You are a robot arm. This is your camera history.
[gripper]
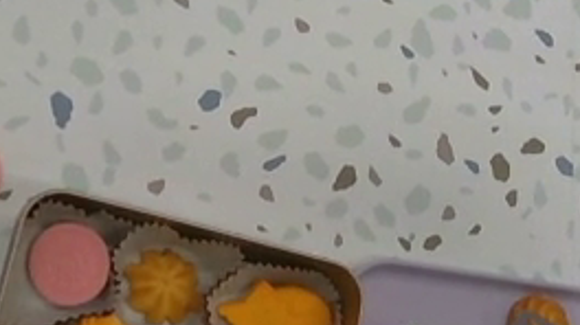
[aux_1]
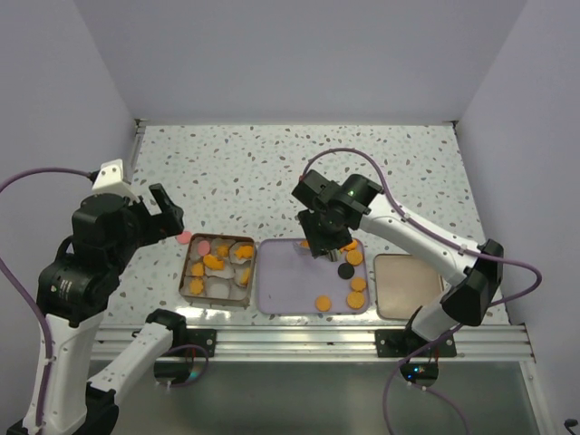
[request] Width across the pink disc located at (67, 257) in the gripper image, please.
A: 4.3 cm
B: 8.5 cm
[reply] A
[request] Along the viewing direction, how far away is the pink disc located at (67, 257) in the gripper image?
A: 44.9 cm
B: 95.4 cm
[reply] A
